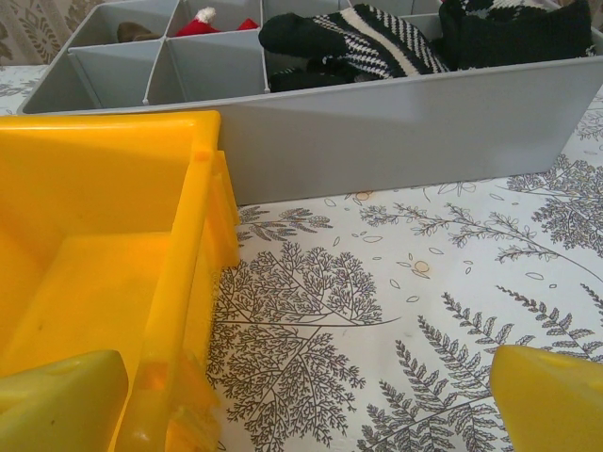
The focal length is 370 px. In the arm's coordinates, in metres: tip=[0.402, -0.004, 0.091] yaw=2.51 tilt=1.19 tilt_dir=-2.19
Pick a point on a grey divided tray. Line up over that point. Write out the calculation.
Grey divided tray: pixel (497, 121)
Spot straight below the gripper: (317, 440)
Gap right in the picture ≈ 0.108 m
Gap up in the picture ≈ 0.145 m
Picture right, in the arm's axes = (cos(yaw), sin(yaw)) = (cos(2.51), sin(2.51)) = (-0.807, 0.590)
Picture up, in the arm's axes = (-sin(yaw), cos(yaw)) = (-0.590, -0.807)
Move = gap right × picture right + gap up × picture up = 0.108 × (-0.807, 0.590) + 0.145 × (-0.590, -0.807) = (-0.173, -0.053) m
Target = tip + move = (0.402, -0.004) + (-0.173, -0.053) = (0.229, -0.057) m
Length of the move = √((-0.173)² + (-0.053)²) = 0.181 m
Lined up already (within 0.02 m)? 0.181 ≥ 0.02, so no
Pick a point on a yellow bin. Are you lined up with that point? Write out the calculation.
Yellow bin: pixel (118, 211)
Spot straight below the gripper: (317, 440)
Gap right in the picture ≈ -0.108 m
Gap up in the picture ≈ 0.112 m
Picture right, in the arm's axes = (cos(yaw), sin(yaw)) = (cos(2.51), sin(2.51)) = (-0.807, 0.590)
Picture up, in the arm's axes = (-sin(yaw), cos(yaw)) = (-0.590, -0.807)
Move = gap right × picture right + gap up × picture up = -0.108 × (-0.807, 0.590) + 0.112 × (-0.590, -0.807) = (0.021, -0.154) m
Target = tip + move = (0.402, -0.004) + (0.021, -0.154) = (0.423, -0.158) m
Length of the move = √(0.021² + (-0.154)²) = 0.155 m
Lined up (within 0.02 m)? 0.155 ≥ 0.02, so no
